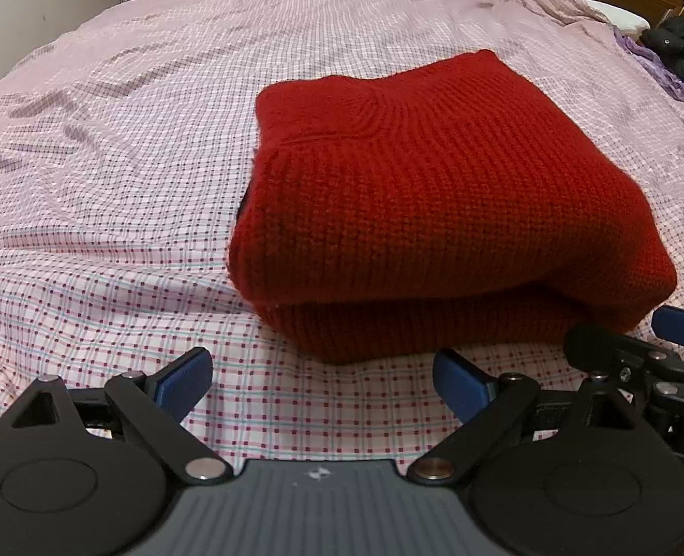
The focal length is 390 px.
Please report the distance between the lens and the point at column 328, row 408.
15.5 centimeters

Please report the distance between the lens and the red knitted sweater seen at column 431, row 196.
11.7 centimeters

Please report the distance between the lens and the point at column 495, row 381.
10.1 centimeters

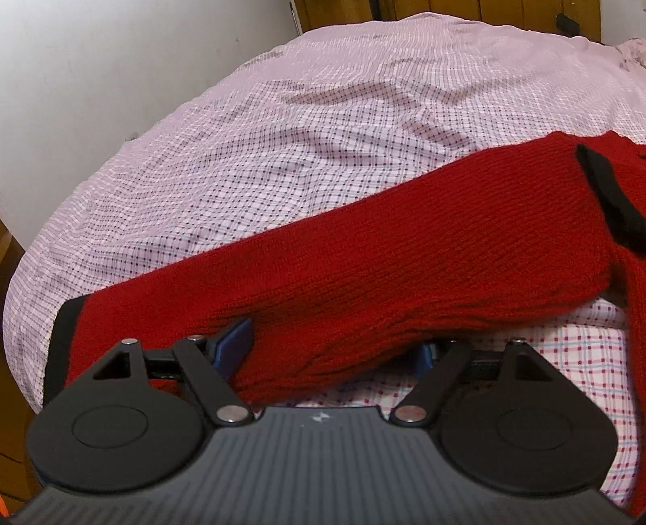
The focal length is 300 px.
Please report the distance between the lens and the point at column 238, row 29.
191.5 centimeters

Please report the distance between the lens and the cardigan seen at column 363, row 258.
13.6 centimeters

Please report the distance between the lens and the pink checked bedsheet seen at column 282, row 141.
28.5 centimeters

